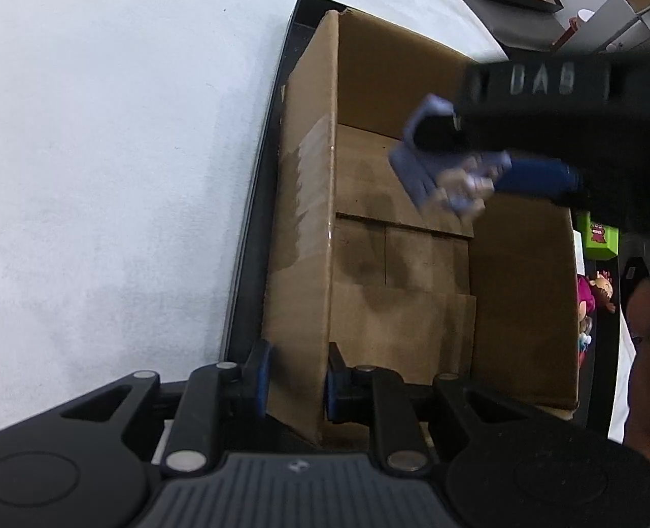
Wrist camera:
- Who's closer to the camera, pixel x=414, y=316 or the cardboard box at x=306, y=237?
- The cardboard box at x=306, y=237.
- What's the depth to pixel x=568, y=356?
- Roughly 6.5 in.
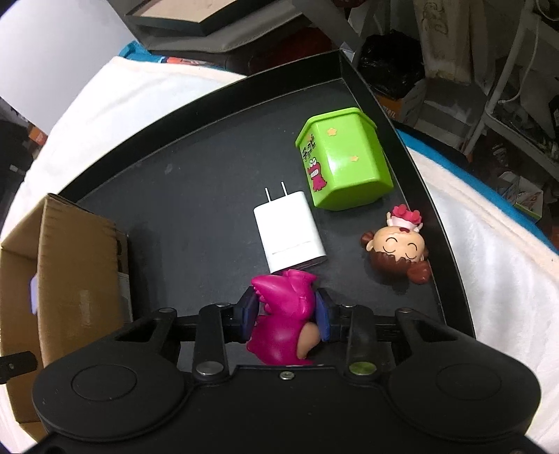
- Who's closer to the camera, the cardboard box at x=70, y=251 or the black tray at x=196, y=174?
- The cardboard box.
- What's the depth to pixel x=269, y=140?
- Roughly 8.0 in.
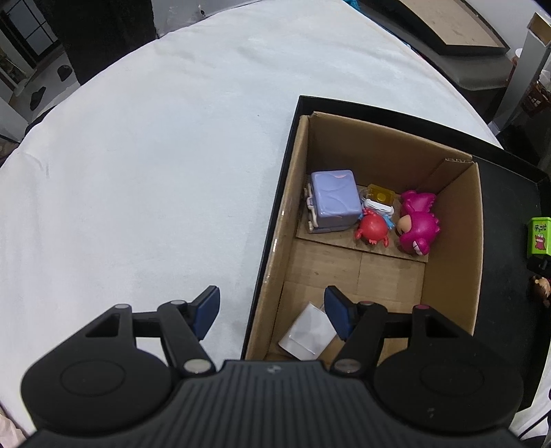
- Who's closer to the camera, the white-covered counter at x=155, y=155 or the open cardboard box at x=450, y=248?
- The open cardboard box.
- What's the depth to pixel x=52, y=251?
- Roughly 10.7 in.
